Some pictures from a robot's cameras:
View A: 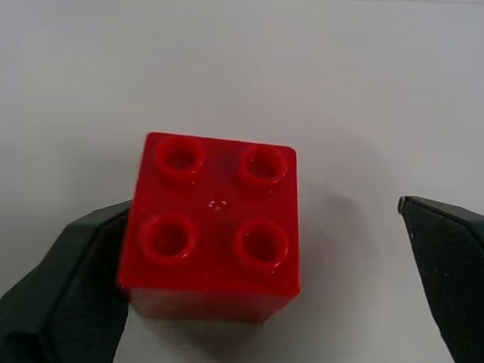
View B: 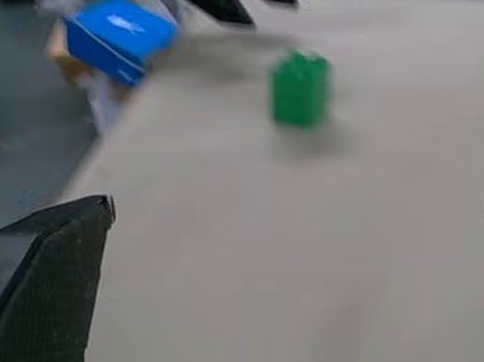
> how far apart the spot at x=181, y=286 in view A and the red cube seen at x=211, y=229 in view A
Going straight from the spot at x=181, y=286 in view A to the red cube seen at x=211, y=229 in view A covers 1.3 cm.
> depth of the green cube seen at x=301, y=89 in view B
Along the camera's viewing axis, the green cube seen at x=301, y=89 in view B is 34.9 cm out.
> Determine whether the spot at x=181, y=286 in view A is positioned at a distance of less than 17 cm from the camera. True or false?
True.
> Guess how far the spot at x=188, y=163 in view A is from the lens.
The spot at x=188, y=163 in view A lies at roughly 8.6 cm from the camera.
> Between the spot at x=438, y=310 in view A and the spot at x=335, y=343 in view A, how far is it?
The direct distance between the spot at x=335, y=343 in view A and the spot at x=438, y=310 in view A works out to 2.9 cm.
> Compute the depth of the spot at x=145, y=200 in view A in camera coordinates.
The range from the camera to the spot at x=145, y=200 in view A is 7.8 cm.
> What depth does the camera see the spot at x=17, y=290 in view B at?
The spot at x=17, y=290 in view B appears at a camera distance of 6.8 cm.
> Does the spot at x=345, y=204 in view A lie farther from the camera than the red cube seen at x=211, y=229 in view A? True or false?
True.
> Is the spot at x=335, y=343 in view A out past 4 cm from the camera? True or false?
True.
